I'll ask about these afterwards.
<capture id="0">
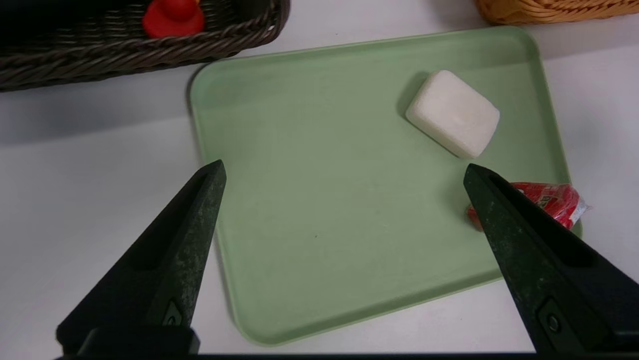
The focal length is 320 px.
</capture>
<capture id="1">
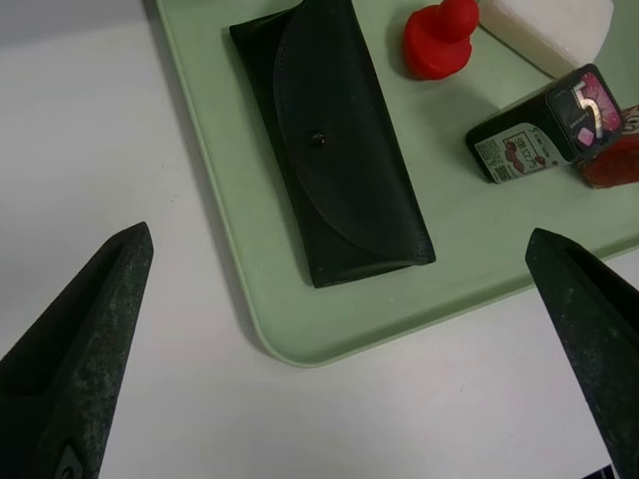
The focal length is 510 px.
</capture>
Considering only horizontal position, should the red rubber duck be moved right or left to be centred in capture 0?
right

